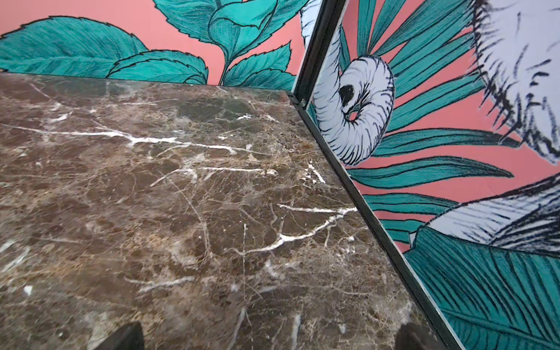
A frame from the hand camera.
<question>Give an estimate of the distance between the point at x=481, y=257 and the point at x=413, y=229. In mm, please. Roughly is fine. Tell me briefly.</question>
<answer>87 millimetres</answer>
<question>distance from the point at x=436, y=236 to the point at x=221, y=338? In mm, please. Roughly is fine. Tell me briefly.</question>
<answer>Around 295 millimetres.</answer>
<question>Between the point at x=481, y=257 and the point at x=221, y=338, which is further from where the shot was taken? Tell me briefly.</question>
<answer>I think the point at x=481, y=257.</answer>
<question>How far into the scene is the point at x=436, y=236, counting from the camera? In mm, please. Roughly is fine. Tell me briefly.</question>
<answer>About 341 millimetres from the camera.</answer>
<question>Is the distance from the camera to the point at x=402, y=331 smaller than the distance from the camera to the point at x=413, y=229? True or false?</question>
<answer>True.</answer>
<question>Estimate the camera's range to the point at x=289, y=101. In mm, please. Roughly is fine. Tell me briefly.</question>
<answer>Depth: 515 millimetres.</answer>
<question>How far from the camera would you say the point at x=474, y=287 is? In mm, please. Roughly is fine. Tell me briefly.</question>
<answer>That's 302 millimetres.</answer>
